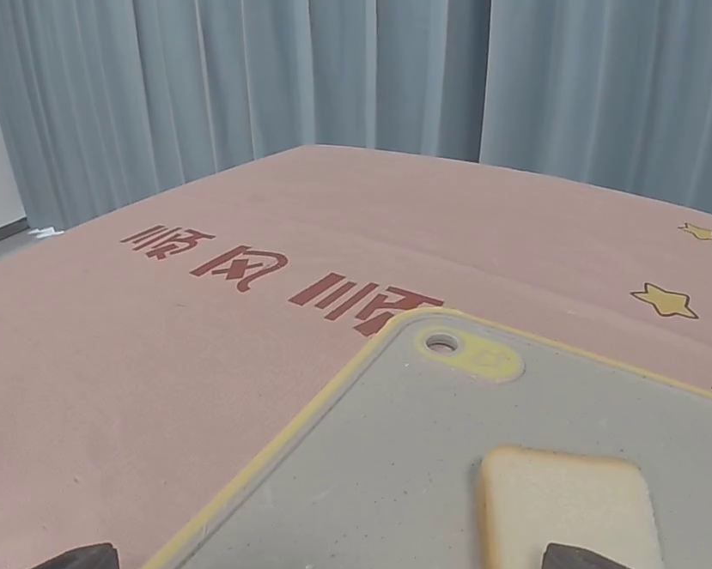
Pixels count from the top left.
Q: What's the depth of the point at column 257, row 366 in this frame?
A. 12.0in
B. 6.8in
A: B
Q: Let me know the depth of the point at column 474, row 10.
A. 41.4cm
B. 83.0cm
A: B
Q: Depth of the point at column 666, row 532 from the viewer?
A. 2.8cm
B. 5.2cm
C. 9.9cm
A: C
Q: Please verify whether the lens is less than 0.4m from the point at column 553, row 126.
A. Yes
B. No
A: B
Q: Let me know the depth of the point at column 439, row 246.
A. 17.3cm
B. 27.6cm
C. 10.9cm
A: B
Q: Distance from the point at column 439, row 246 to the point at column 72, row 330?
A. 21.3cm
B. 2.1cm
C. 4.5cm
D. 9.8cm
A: A
